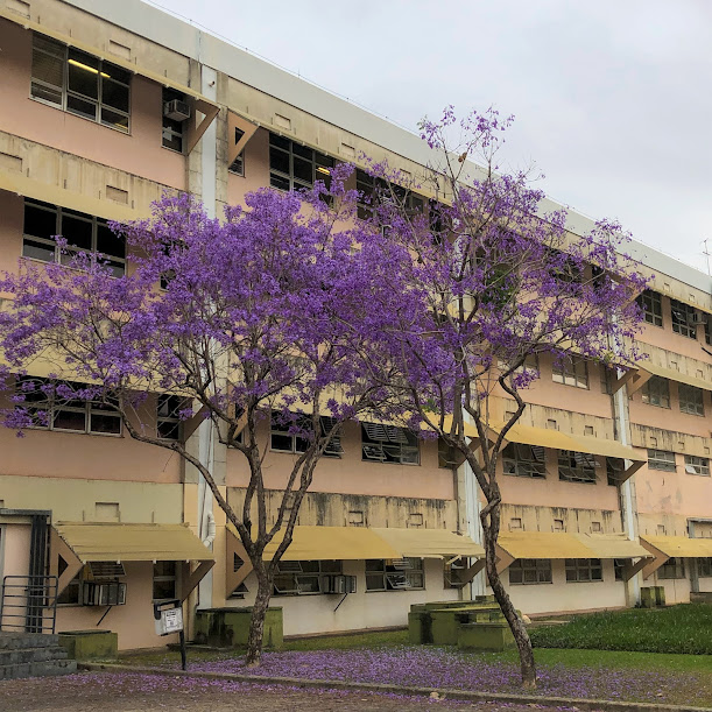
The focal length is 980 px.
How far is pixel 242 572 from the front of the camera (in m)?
21.6

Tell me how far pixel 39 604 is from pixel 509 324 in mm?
10181

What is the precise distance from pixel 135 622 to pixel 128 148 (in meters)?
10.2

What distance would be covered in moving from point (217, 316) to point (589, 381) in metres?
21.5

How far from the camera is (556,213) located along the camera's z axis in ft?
58.1

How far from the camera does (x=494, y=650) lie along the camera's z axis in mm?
17719

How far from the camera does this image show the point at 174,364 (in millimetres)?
16391

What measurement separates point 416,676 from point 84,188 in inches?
476

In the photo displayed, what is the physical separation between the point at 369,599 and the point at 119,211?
38.8ft

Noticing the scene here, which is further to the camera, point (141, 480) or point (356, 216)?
point (356, 216)

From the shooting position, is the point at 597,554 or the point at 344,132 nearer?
the point at 344,132

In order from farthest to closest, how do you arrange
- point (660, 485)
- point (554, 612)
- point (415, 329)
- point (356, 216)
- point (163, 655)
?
1. point (660, 485)
2. point (554, 612)
3. point (356, 216)
4. point (163, 655)
5. point (415, 329)

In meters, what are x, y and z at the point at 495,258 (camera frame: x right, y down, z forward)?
(2.47, -1.73, 17.28)

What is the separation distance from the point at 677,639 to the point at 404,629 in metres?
8.45

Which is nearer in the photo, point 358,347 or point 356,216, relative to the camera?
point 358,347

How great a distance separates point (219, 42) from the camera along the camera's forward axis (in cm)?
2377

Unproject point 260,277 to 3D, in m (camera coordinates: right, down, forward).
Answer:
(-1.65, -1.35, 16.94)

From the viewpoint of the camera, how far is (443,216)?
19.3 m

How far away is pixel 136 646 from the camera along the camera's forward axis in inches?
786

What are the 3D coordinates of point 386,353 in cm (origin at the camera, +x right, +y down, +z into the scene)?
(52, -4, 1669)

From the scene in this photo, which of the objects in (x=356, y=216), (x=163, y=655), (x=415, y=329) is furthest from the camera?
(x=356, y=216)

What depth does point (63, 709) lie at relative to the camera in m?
11.8

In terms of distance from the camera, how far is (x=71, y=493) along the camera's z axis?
1938 centimetres
